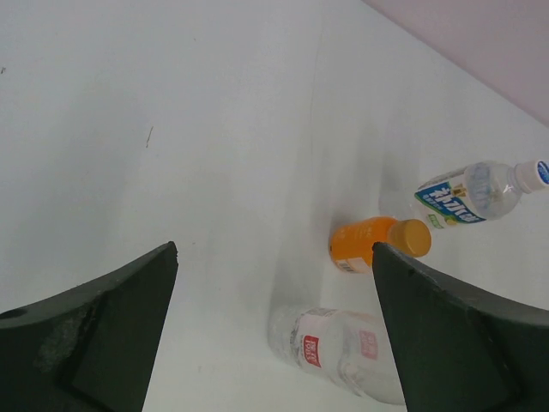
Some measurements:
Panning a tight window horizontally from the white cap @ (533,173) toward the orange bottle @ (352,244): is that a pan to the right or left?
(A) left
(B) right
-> A
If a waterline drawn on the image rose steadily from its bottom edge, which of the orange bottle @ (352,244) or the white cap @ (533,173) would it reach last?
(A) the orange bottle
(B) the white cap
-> B
